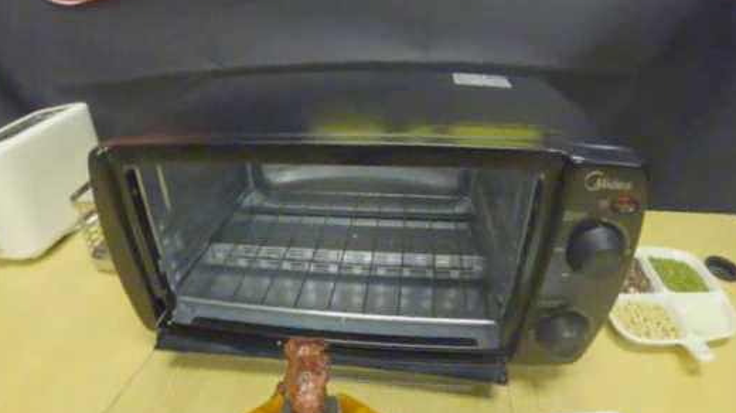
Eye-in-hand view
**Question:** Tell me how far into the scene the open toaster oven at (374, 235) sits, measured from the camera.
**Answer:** Roughly 438 millimeters.

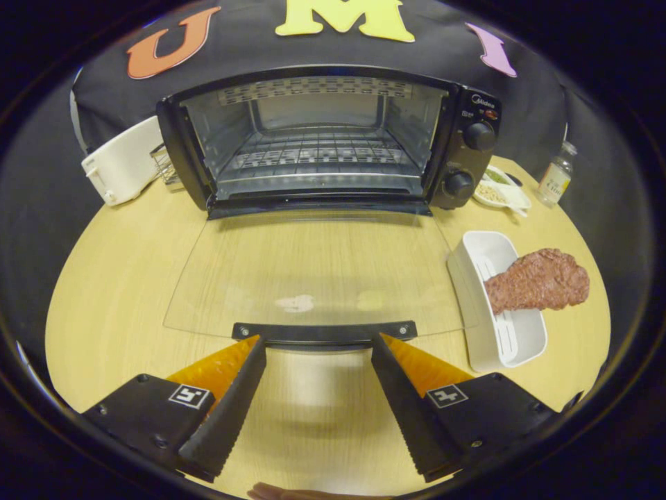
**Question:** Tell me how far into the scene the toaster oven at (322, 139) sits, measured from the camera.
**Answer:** Roughly 339 millimeters.

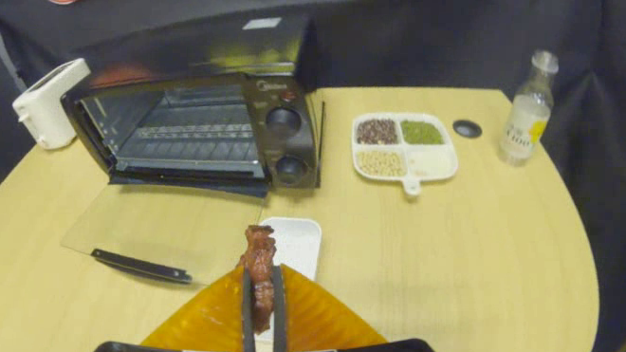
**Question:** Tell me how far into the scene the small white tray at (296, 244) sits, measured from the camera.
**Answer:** Roughly 341 millimeters.

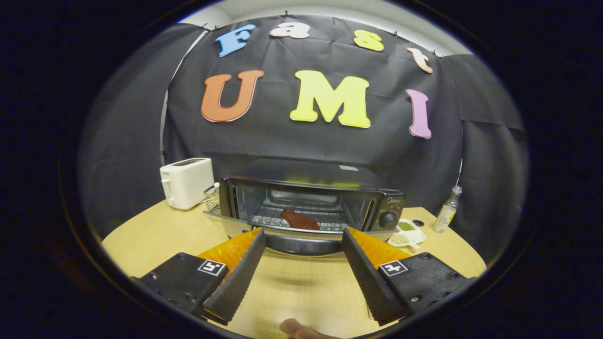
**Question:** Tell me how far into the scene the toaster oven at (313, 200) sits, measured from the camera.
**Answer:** Roughly 475 millimeters.

